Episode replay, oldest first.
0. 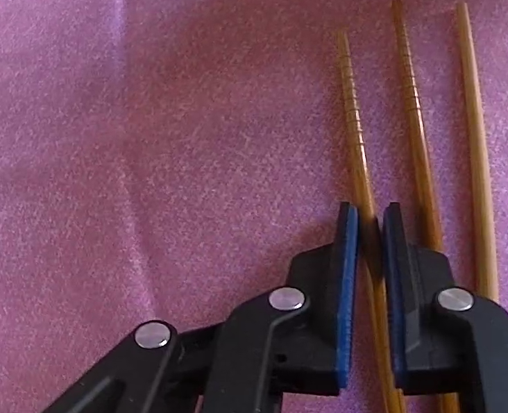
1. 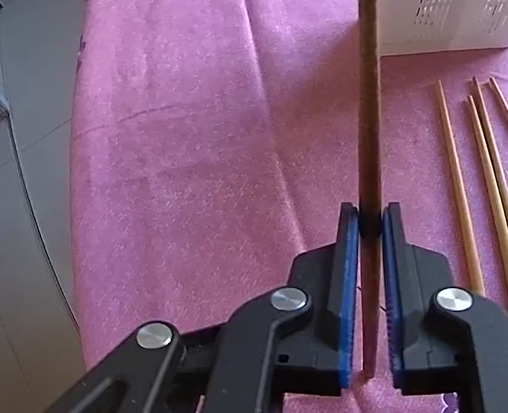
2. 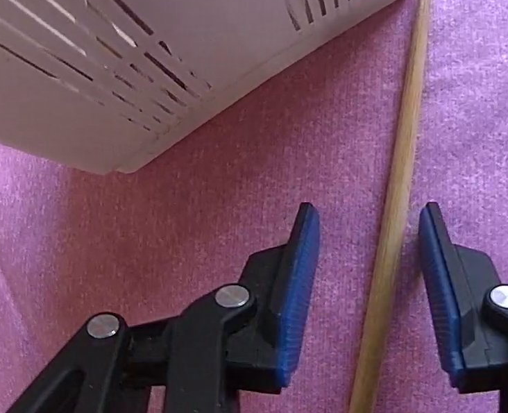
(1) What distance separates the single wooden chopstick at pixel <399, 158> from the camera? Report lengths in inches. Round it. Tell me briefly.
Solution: 5 in from the camera.
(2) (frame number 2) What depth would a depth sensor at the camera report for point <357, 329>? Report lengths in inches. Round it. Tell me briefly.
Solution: Approximately 5 in.
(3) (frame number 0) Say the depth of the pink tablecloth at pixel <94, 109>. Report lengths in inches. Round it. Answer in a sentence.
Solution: The camera is 6 in from the pink tablecloth at pixel <94, 109>.
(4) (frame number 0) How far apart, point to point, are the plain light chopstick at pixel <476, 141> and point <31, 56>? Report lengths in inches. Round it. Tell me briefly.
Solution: About 7 in.
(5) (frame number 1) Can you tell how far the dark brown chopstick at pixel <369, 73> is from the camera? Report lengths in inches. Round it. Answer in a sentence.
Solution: The dark brown chopstick at pixel <369, 73> sits about 4 in away.
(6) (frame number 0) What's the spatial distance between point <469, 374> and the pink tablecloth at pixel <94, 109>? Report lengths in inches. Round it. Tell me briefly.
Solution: ~6 in
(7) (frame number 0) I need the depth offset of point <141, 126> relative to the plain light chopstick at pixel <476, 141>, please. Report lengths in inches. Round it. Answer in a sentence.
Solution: Depth difference is 1 in.
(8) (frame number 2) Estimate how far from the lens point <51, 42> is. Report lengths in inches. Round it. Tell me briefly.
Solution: 3 in, roughly.
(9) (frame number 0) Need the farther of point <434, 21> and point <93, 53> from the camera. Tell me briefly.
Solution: Point <93, 53>, by depth.
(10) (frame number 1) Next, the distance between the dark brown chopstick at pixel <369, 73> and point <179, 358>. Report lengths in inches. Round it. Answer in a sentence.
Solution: It's about 3 in.
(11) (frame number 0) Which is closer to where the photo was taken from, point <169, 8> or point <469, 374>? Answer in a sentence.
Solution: Point <469, 374> sits closer.
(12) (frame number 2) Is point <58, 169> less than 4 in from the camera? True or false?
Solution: false
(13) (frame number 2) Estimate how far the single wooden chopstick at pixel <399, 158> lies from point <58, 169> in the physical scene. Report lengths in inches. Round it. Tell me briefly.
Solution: ~5 in
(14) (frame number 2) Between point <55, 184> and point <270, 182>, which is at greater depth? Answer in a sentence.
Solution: I think point <55, 184>.
